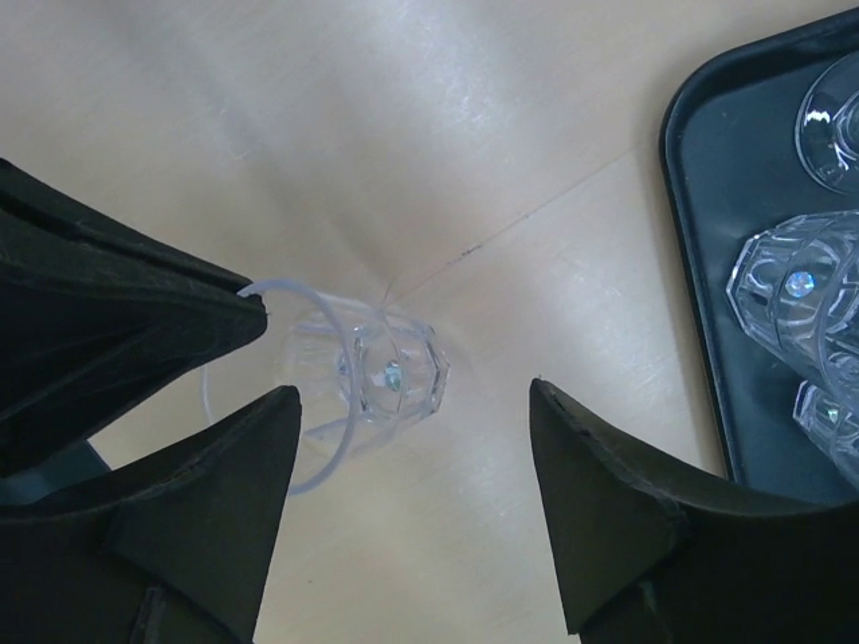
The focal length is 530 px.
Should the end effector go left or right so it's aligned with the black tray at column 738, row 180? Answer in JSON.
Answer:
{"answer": "right"}
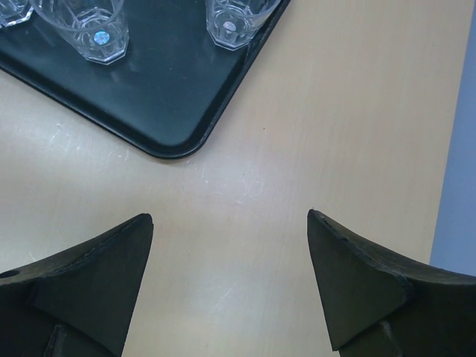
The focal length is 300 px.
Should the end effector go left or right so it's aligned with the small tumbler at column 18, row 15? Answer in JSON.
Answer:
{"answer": "left"}
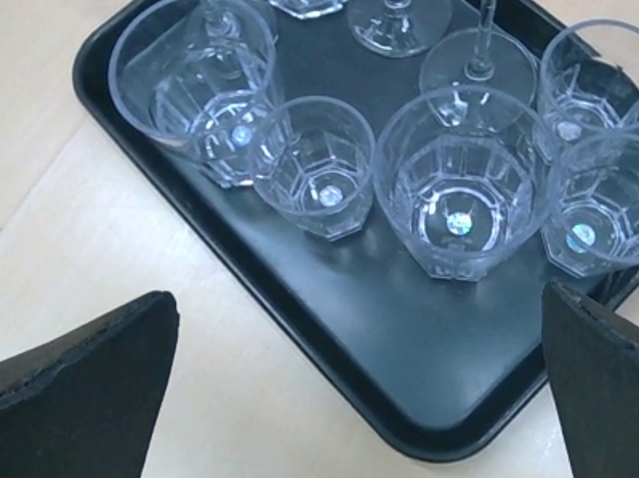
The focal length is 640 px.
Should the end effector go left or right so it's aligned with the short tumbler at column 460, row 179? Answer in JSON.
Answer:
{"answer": "right"}
